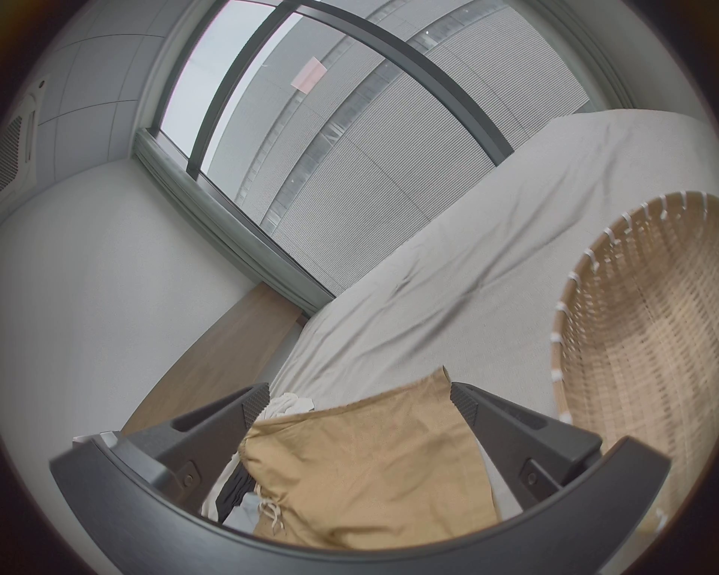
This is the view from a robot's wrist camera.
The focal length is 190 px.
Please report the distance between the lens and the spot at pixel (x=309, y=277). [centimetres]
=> 137.4 centimetres.
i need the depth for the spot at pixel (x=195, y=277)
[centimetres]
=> 107.8 centimetres.
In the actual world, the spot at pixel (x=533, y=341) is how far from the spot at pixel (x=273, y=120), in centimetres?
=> 150.7 centimetres.
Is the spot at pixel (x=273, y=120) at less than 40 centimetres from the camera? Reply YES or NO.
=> NO.
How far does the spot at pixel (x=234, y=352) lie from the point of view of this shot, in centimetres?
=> 96.3 centimetres.
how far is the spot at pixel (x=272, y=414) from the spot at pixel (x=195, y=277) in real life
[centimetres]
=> 112.2 centimetres.
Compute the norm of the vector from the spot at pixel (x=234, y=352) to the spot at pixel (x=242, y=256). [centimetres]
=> 66.7 centimetres.
